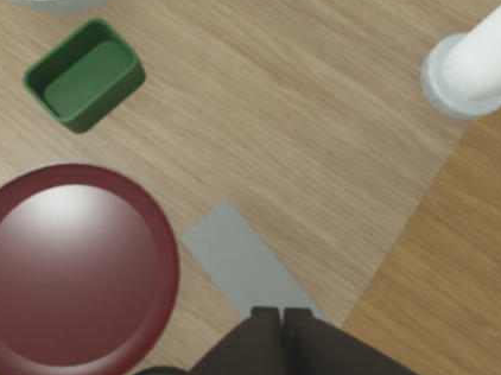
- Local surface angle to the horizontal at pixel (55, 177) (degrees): 25°
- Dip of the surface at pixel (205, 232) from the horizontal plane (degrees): 0°
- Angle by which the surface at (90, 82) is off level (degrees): 0°
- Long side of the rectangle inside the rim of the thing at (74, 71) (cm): 9.3 cm
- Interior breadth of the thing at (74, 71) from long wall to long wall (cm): 6.0 cm
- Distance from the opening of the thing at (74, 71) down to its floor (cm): 3.6 cm
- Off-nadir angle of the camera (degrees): 9°
